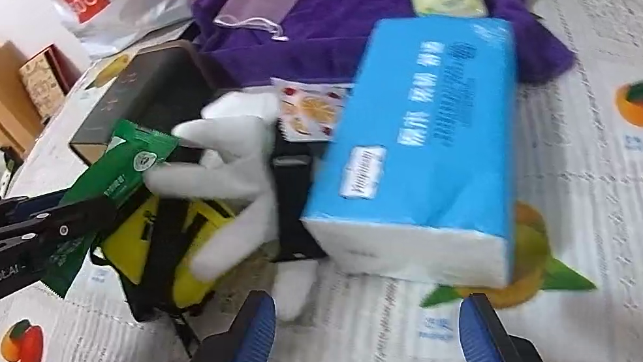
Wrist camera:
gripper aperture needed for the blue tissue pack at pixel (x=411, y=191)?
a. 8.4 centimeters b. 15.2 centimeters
a
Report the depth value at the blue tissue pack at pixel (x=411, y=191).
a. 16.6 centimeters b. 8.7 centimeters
a
